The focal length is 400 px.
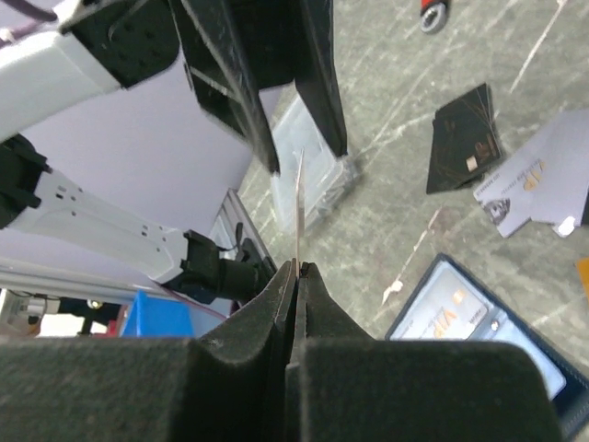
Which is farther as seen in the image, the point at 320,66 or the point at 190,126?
the point at 190,126

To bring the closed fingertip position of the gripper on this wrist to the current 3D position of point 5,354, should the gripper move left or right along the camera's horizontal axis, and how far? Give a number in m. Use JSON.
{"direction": "left", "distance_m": 0.026}

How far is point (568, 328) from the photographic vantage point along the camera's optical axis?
253 millimetres

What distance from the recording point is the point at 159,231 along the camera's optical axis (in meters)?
0.53

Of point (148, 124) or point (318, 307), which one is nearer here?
point (318, 307)

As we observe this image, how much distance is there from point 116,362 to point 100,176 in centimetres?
83.5

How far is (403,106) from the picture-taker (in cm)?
45.6

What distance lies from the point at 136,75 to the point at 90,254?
663 mm

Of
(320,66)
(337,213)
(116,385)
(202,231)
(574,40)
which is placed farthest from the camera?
(202,231)

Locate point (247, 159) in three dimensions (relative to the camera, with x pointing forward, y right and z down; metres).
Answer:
(0.868, -0.101, -0.132)

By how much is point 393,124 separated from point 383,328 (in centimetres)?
23.2

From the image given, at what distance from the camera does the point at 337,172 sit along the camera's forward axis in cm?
47.8

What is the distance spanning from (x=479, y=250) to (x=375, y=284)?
0.13 meters

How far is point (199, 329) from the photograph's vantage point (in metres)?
0.81

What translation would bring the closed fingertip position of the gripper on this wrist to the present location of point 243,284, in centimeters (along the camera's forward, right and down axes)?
(47.0, -8.0, 8.0)

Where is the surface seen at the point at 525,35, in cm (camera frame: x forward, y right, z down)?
(33.7, 20.3, -16.3)

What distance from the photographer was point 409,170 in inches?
16.57

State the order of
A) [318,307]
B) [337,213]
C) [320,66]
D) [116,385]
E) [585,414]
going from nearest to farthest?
[116,385] → [318,307] → [320,66] → [585,414] → [337,213]

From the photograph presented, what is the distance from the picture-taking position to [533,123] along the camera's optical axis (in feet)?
1.02

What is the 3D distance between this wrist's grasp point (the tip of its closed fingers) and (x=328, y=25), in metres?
0.12

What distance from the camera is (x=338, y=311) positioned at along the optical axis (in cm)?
9.4

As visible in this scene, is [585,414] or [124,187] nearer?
[585,414]

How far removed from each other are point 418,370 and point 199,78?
219mm

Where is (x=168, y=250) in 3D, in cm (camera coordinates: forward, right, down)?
(53.6, -16.5, 3.8)

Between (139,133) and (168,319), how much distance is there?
37.4 centimetres

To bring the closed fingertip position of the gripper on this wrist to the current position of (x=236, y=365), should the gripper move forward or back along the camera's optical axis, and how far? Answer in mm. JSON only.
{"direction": "back", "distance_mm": 107}

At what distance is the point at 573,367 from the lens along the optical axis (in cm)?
24.4
